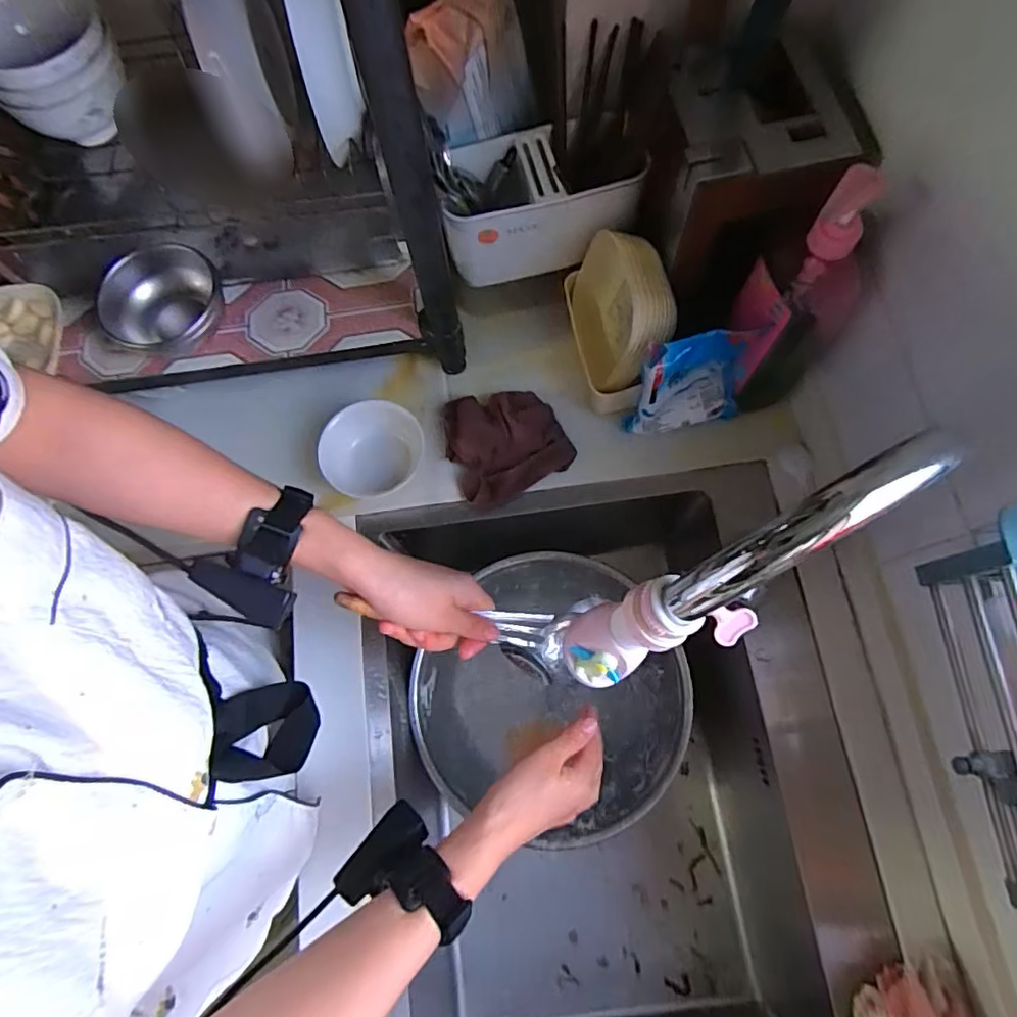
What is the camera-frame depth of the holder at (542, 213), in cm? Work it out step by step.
Opposite edges: (441, 205), (638, 204)
Actual size across the view: about 20.3 cm
Apparent size = sqrt((638 - 441)^2 + (205 - 204)^2) = 197 px
Focal length: about 590 px
Depth = focal length * actual size / apparent size = 590 * 20.3 / 197 = 60.8 cm
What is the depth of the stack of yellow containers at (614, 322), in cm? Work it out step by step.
Opposite edges: (596, 235), (637, 403)
Actual size across the view: about 18.2 cm
Apparent size = sqrt((637 - 596)^2 + (403 - 235)^2) = 173 px
Depth = focal length * actual size / apparent size = 590 * 18.2 / 173 = 62.1 cm
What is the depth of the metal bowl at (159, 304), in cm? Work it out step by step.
Opposite edges: (95, 300), (223, 300)
Actual size across the view: about 13.1 cm
Apparent size = 223 - 95 = 128 px
Depth = focal length * actual size / apparent size = 590 * 13.1 / 128 = 60.4 cm
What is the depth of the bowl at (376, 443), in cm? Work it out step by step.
Opposite edges: (316, 449), (423, 449)
Actual size across the view: about 11.6 cm
Apparent size = 423 - 316 = 107 px
Depth = focal length * actual size / apparent size = 590 * 11.6 / 107 = 64.0 cm
